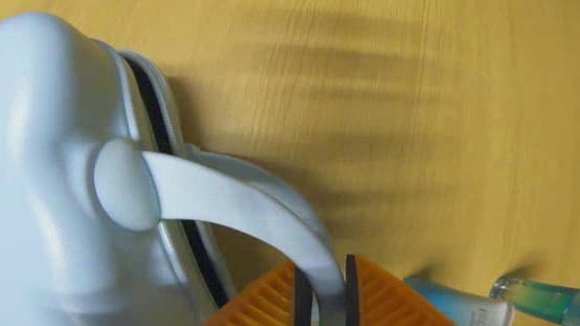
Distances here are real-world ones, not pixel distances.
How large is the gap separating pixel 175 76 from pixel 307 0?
118 mm

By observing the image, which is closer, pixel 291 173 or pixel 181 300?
pixel 181 300

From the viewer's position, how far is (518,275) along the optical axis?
0.818 ft

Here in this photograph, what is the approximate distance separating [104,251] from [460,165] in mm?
245

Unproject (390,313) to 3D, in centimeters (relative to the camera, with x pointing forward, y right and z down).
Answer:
(9.7, 3.0, 5.7)

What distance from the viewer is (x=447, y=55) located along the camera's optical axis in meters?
0.246

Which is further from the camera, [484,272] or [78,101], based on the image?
[484,272]

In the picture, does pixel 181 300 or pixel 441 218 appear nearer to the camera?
pixel 181 300

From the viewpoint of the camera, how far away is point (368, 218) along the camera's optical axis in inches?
8.90

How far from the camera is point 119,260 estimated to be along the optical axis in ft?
0.361

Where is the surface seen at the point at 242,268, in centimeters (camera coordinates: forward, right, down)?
(21.2, -3.2, 7.9)

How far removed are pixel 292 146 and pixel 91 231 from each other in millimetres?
144

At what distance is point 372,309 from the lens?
0.100m

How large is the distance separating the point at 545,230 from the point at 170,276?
1.062ft

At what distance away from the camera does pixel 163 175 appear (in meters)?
0.114

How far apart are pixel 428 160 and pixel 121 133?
20.6 centimetres

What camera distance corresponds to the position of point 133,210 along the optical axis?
0.109 meters

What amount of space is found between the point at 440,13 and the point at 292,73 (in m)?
0.155

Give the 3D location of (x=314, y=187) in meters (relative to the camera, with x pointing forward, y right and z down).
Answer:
(0.222, 0.016, 0.019)

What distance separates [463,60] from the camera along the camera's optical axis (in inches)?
9.82

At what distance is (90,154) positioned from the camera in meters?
0.106
